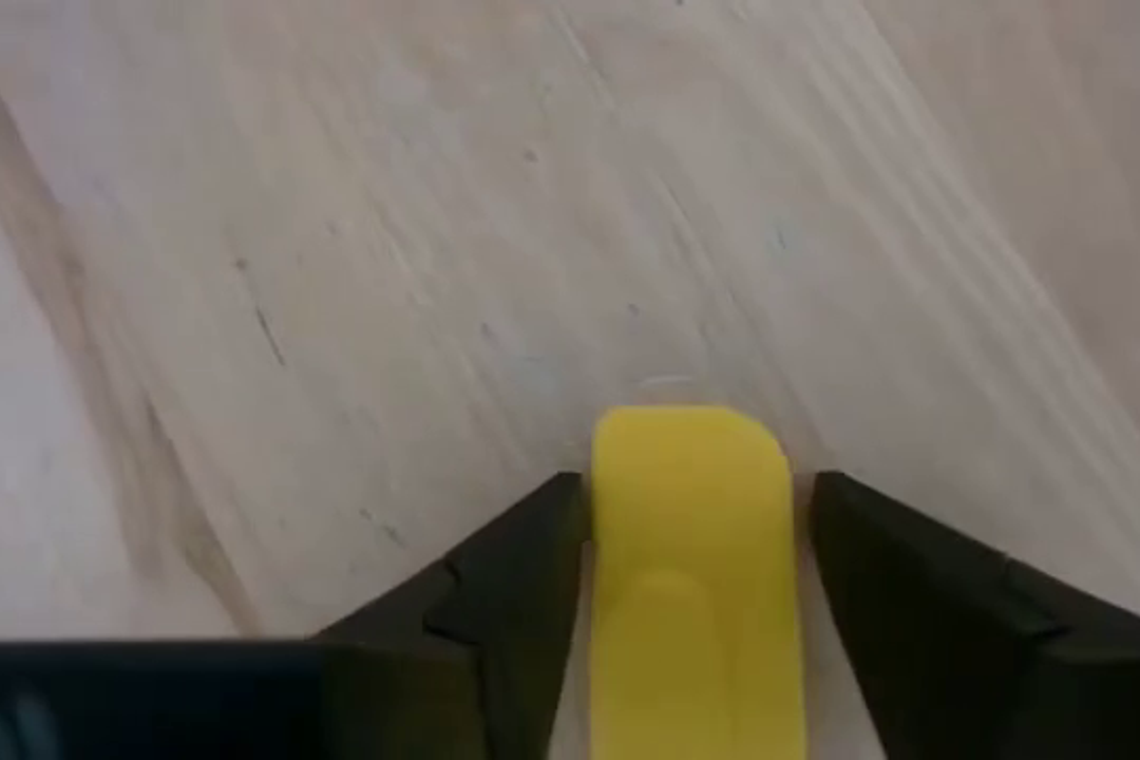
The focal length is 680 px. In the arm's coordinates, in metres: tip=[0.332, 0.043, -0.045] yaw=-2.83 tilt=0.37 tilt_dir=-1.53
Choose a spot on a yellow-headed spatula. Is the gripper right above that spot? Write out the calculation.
Yellow-headed spatula: pixel (693, 571)
Spot straight below the gripper: (694, 497)
Error right in the picture ≈ -0.003 m
Error up in the picture ≈ -0.009 m
Picture right, in the arm's axes = (cos(yaw), sin(yaw)) = (cos(-2.83), sin(-2.83)) = (-0.952, -0.307)
Picture up, in the arm's axes = (-sin(yaw), cos(yaw)) = (0.307, -0.952)
Move = error right × picture right + error up × picture up = -0.003 × (-0.952, -0.307) + (-0.009) × (0.307, -0.952) = (0.000, 0.009) m
Target = tip + move = (0.332, 0.043) + (0.000, 0.009) = (0.332, 0.052) m
Length of the move = √(0.000² + 0.009²) = 0.009 m
Lined up (within 0.02 m)? 0.009 < 0.02, so yes
